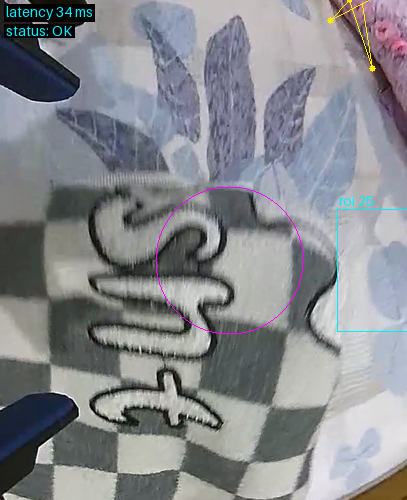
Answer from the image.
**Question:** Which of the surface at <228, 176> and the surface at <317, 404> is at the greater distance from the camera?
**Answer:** The surface at <228, 176>.

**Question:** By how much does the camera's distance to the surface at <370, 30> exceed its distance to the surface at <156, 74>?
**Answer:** 0.080 m.

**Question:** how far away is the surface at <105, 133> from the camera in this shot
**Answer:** 0.439 m.

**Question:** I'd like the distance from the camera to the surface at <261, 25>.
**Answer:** 0.532 m.

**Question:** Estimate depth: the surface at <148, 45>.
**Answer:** 0.461 m.

